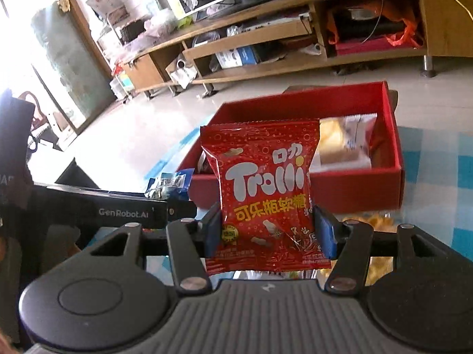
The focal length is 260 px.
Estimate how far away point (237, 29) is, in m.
1.007
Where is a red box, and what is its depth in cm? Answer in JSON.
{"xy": [376, 189], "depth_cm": 23.7}
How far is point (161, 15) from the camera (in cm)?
139.8
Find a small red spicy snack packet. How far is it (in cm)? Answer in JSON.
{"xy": [261, 162], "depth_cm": 12.1}
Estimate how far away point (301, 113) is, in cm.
41.5
